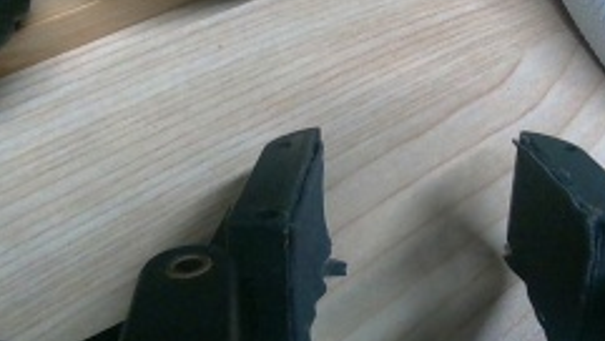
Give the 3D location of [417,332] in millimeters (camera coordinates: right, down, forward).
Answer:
(21, 30, 99)

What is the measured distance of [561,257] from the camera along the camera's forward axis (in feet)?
0.243

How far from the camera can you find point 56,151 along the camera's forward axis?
11.6 cm

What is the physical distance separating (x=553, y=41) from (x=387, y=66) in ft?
0.153

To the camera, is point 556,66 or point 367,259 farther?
point 556,66

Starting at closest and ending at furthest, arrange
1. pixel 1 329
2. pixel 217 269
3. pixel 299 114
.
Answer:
pixel 217 269, pixel 1 329, pixel 299 114

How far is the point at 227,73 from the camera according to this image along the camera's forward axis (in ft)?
0.417

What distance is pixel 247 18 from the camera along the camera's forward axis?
0.445ft

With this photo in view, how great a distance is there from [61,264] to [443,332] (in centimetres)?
7.1

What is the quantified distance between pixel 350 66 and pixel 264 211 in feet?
0.218

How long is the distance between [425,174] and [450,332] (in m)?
0.034

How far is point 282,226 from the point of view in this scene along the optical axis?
6.9 cm

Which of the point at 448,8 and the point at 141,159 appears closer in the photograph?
the point at 141,159

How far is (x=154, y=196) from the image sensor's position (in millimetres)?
112

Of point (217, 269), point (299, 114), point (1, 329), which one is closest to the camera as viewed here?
point (217, 269)

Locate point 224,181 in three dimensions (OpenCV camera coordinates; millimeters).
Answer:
(-15, 2, 114)

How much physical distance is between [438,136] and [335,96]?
0.083ft

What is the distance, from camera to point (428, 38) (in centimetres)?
13.5

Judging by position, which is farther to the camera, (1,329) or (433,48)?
(433,48)

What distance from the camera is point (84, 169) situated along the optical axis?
0.114 meters

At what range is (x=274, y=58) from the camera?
0.130 meters

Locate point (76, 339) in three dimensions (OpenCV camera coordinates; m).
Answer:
(-0.038, 0.029, 0.098)

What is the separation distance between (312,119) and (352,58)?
2.0 cm
